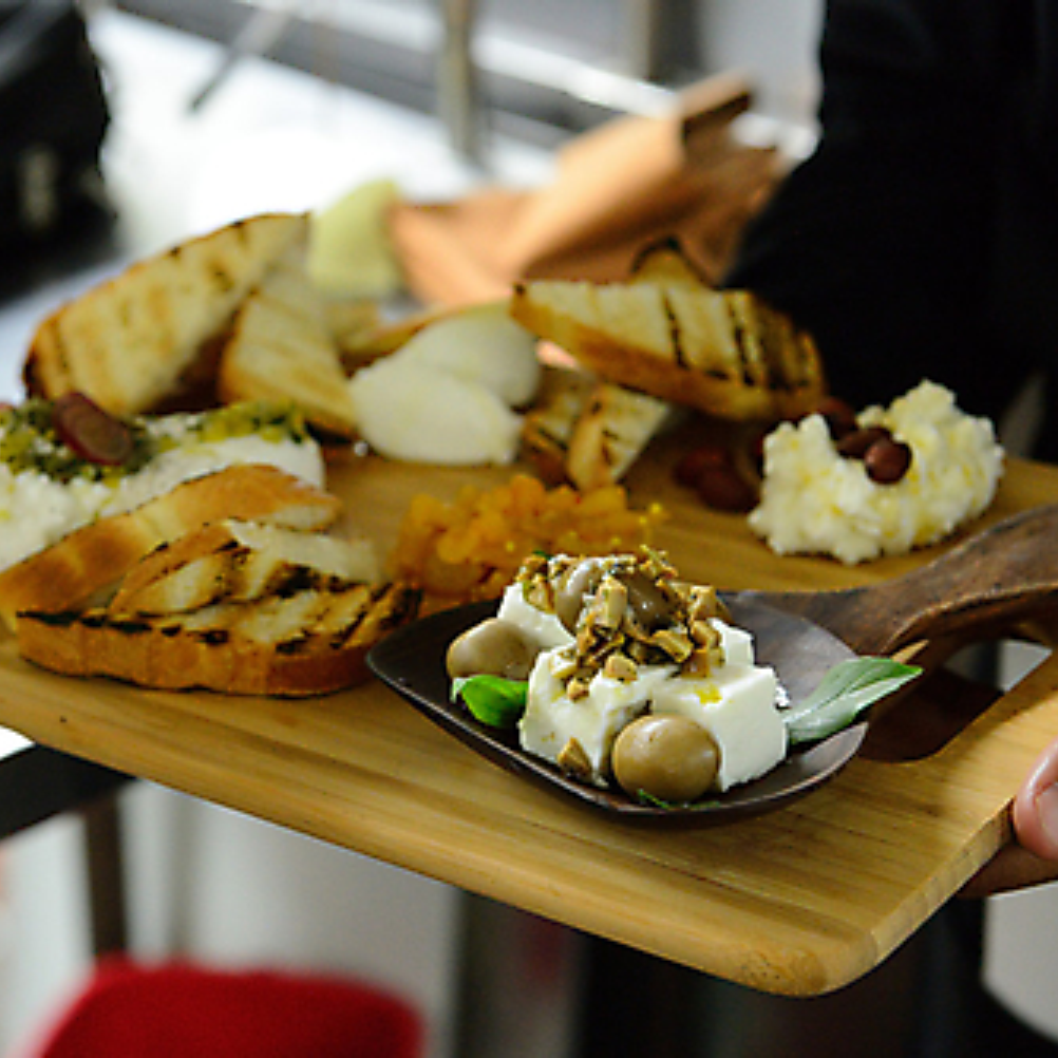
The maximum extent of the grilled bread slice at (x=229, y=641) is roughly 4.2 inches.
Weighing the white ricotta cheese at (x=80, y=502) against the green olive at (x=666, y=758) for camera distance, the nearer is the green olive.
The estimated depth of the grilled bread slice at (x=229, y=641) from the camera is 26.2 inches.
